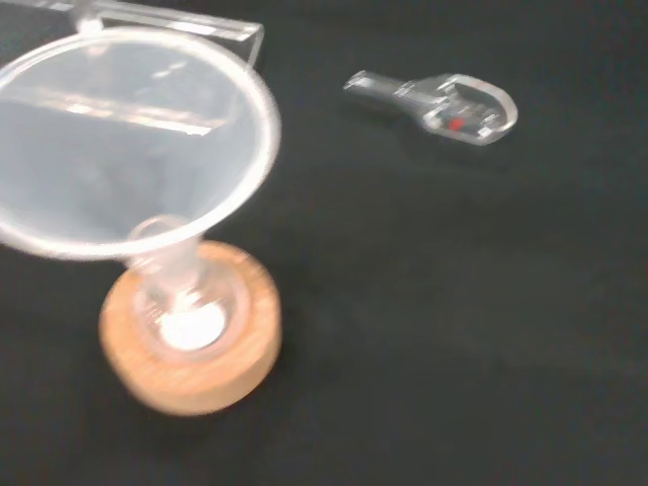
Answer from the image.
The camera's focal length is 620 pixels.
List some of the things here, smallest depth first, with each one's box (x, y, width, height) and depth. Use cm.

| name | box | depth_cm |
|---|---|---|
| round wooden base | [99, 242, 181, 173] | 27.5 |
| clear plastic scoop | [344, 71, 173, 74] | 39.1 |
| clear acrylic stand | [0, 0, 264, 67] | 42.7 |

